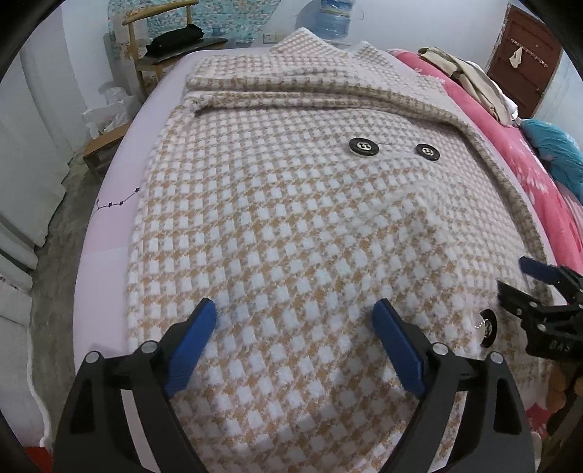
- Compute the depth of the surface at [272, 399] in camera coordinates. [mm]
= 82
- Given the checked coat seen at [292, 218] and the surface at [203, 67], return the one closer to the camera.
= checked coat seen at [292, 218]
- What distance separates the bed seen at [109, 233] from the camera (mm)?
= 130
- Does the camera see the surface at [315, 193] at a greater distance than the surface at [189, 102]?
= no
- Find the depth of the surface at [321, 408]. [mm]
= 81
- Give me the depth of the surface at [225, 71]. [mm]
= 204
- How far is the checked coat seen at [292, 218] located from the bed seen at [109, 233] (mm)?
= 140
